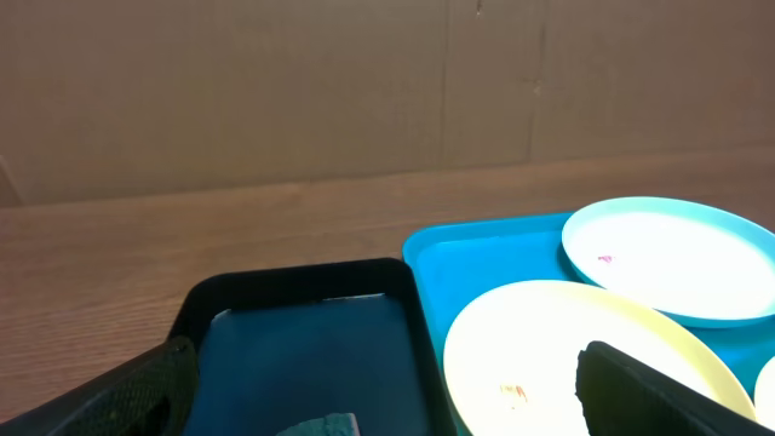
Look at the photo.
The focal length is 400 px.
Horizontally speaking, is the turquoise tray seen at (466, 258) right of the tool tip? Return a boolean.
True
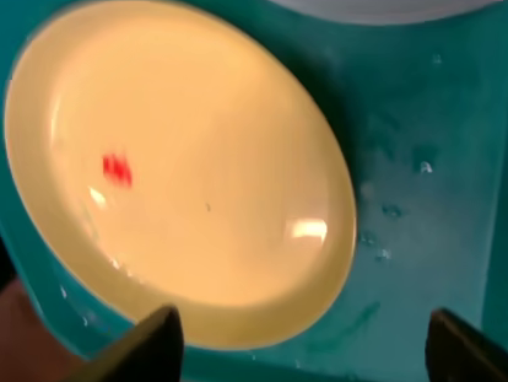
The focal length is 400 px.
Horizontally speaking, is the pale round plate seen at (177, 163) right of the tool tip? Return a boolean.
False
